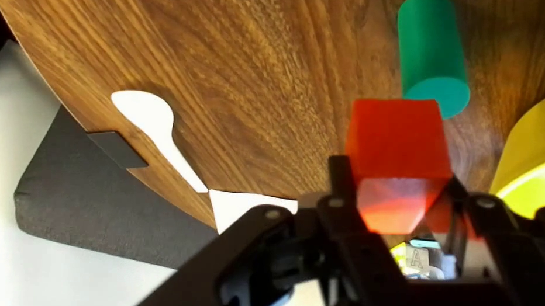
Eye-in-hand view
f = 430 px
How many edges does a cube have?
12 edges
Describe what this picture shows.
A black gripper is at a red block above a wooden table, with a white spoon, a green cylinder and a yellow object nearby.
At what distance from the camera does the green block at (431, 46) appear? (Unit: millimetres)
183mm
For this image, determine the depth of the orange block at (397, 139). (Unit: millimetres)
137mm
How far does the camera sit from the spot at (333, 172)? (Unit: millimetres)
150mm
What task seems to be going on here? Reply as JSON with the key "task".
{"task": "picking up or moving a red block with a gripper"}
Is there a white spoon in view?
Yes, there is.
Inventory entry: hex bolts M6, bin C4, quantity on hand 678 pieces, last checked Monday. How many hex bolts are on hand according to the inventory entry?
678 pieces
